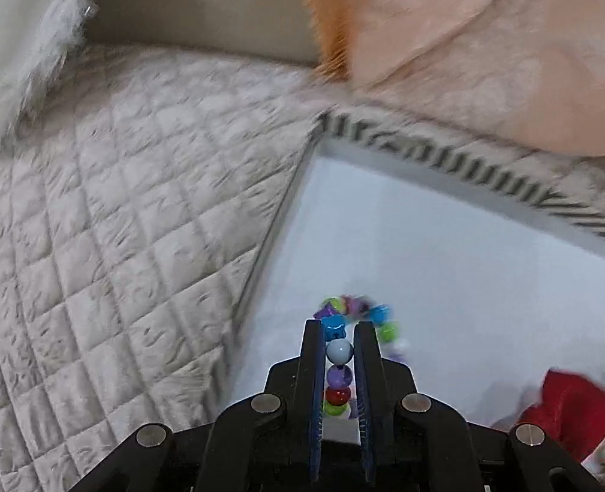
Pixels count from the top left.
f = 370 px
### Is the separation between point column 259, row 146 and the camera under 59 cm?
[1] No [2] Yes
[2]

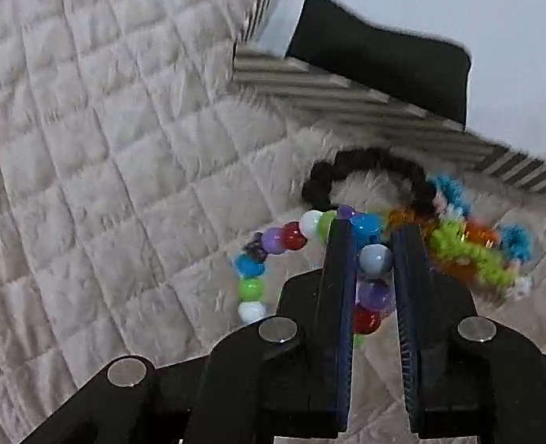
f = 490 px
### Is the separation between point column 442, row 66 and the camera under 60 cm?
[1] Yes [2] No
[1]

